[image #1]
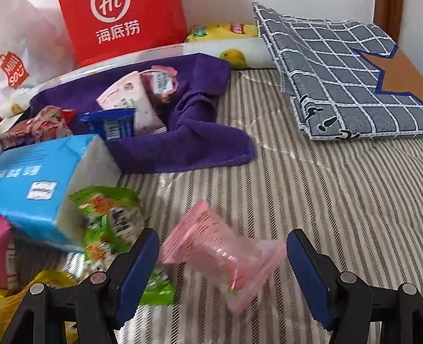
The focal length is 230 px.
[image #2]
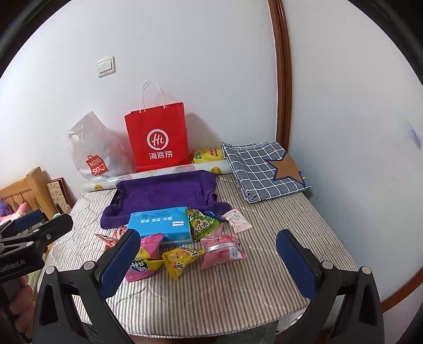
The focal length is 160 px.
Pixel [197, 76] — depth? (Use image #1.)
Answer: 271 mm.
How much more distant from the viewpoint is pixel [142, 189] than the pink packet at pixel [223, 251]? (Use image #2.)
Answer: 268 mm.
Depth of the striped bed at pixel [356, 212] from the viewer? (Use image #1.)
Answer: 154 mm.
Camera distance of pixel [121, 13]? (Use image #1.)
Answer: 314 mm.
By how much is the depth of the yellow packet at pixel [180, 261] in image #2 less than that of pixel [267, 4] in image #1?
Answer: 93 mm.
